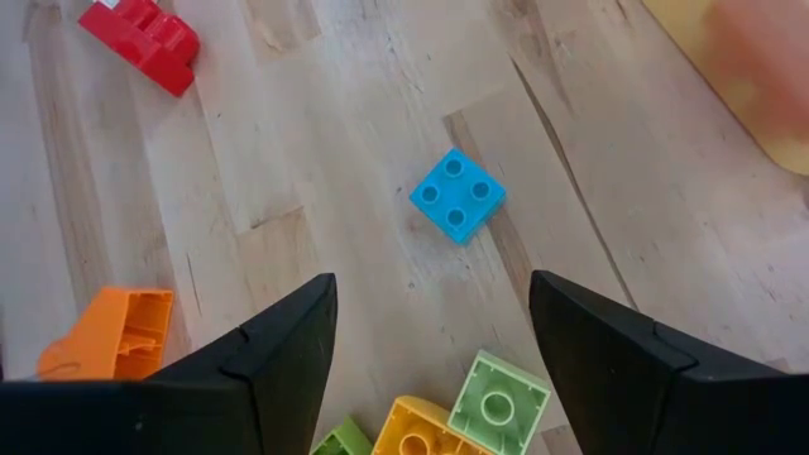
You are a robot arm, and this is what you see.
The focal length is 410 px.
If every pixel's y is replaced by the image height minus y, which side of the green block at column 498, row 410 does the yellow block at column 742, row 37 land on, left or right? Answer in JSON. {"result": "right"}
Suppose the image is rotated so its right edge becomes the top edge. Would the orange block at column 110, row 348 be above or below the yellow block at column 742, row 37? Answer in JSON. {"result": "below"}
On which side of the orange block at column 110, row 348, right or left as the camera sees it, should a brace go so it doesn't tip when the gripper pulls it sideways? Answer in JSON. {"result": "right"}
